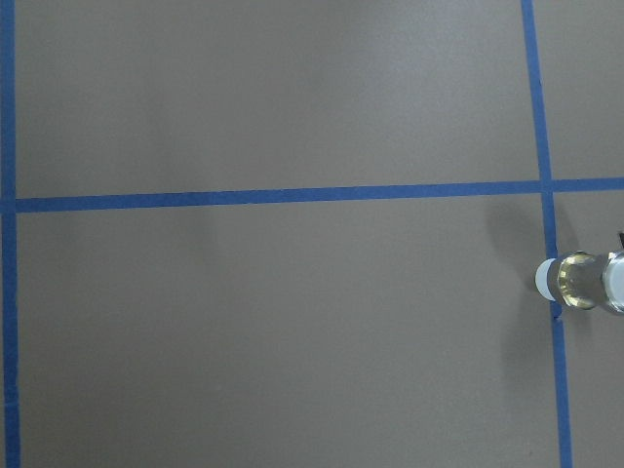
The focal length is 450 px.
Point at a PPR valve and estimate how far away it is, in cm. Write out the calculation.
Position in the image: (581, 280)
Opposite edges: (579, 251), (579, 308)
Apparent size = 308 - 251 = 57 px
Real size ≈ 4.0 cm
Depth = focal length * real size / apparent size = 450 * 4.0 / 57 = 31.6 cm
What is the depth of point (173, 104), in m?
0.333
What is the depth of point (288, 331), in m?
0.333
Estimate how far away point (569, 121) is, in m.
0.363
